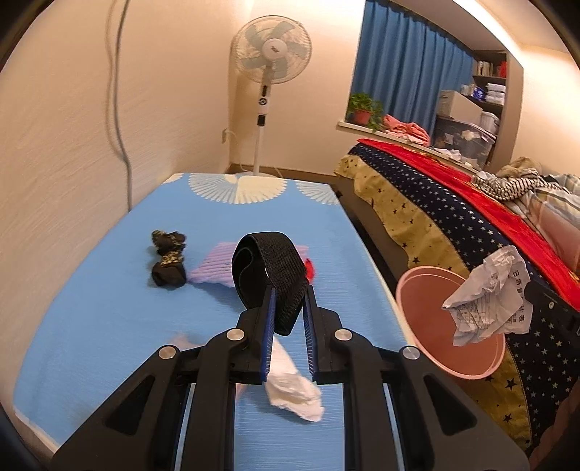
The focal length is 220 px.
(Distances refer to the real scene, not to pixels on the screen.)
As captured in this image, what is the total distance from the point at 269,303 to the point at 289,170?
1.582 m

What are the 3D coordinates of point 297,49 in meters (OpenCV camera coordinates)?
(0.037, -1.016, 0.892)

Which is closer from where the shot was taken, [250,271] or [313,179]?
[250,271]

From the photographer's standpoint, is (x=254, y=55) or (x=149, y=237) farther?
(x=254, y=55)

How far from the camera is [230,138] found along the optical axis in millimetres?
1373

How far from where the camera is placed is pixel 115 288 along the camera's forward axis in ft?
0.721

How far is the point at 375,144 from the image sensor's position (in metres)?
0.938

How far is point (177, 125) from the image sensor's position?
52.2cm

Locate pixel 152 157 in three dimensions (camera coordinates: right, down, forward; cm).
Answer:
(-32.2, -18.4, 42.5)

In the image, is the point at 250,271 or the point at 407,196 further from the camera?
the point at 407,196

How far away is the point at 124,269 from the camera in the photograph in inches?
9.84

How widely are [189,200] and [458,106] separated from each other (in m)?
2.600

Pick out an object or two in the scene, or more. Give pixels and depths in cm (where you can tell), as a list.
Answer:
- black elastic band (270,266)
- blue mat (109,319): 18.2 cm

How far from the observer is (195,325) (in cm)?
21.4

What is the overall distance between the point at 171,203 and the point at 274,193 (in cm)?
24.3

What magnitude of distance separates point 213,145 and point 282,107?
626 millimetres

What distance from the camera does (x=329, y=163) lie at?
1.597 m

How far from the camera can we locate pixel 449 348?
13.91 inches
